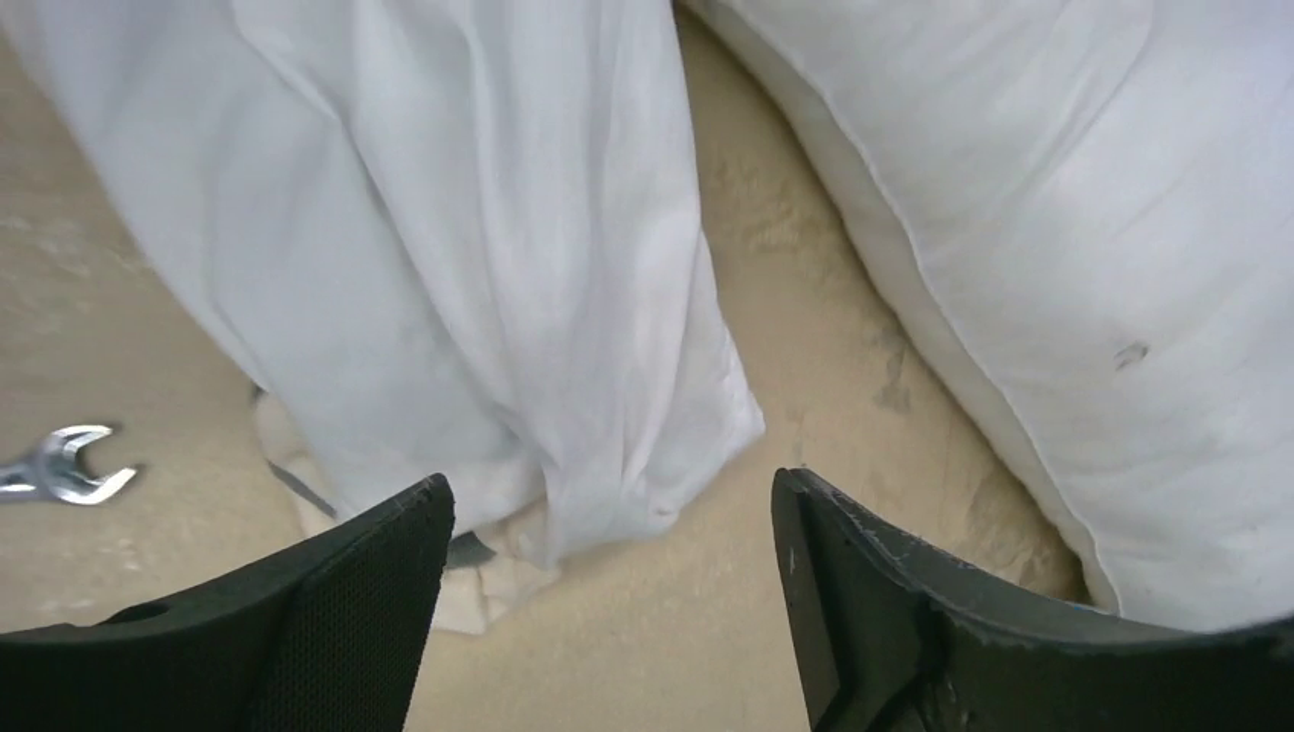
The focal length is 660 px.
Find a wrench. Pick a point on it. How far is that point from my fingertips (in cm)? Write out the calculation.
Where the fingertips would meet: at (621, 479), depth ≈ 14.8 cm
Wrench: at (61, 465), depth ≈ 26.3 cm
Forward = object depth - fingertip depth = 26.3 - 14.8 = 11.5 cm
Right of the fingertips ≈ -23.4 cm
Down from the fingertips ≈ 1.4 cm
Distance = sqrt(forward^2 + right^2 + down^2) = sqrt(11.5^2 + (-23.4)^2 + 1.4^2) = 26.1 cm
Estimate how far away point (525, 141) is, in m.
0.23
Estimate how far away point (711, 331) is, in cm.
27.2
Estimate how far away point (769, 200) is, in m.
0.41
